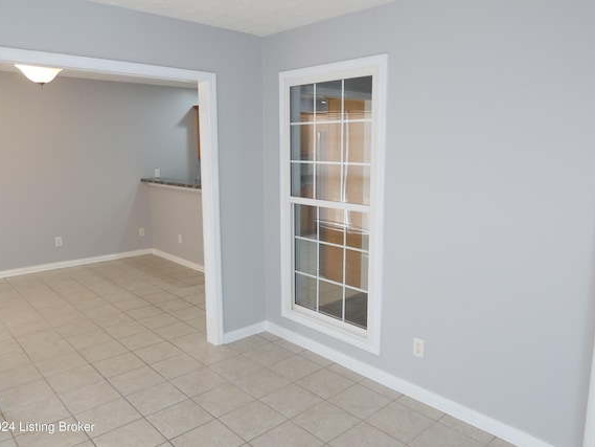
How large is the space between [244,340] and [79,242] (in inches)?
136

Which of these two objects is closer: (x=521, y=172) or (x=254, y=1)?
(x=521, y=172)

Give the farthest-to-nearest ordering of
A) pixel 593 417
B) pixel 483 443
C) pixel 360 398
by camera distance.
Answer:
pixel 360 398, pixel 483 443, pixel 593 417

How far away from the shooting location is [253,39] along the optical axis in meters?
3.59

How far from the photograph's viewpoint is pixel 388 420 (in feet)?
8.69

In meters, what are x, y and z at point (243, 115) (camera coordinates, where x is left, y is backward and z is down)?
(0.43, -3.61, -0.86)

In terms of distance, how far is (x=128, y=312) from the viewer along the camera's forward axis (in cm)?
443

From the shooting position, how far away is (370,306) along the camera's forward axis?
3.05 metres

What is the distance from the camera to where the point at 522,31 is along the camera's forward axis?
7.03 feet

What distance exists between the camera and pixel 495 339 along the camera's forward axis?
2.43 metres

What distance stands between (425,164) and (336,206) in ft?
2.76

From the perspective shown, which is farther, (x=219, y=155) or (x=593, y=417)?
(x=219, y=155)

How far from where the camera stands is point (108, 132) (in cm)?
617

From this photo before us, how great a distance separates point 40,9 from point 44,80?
2012 mm

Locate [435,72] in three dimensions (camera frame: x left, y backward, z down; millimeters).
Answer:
(-788, -2529, -859)

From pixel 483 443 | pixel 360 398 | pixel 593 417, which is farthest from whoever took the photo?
pixel 360 398

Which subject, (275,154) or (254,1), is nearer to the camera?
(254,1)

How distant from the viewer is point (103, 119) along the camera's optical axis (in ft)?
20.0

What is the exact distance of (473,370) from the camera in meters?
2.56

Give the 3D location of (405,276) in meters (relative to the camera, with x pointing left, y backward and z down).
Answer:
(-0.69, -2.83, 0.34)

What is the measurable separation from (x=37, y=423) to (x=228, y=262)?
5.39ft

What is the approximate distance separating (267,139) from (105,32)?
4.56ft

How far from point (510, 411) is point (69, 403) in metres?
2.64
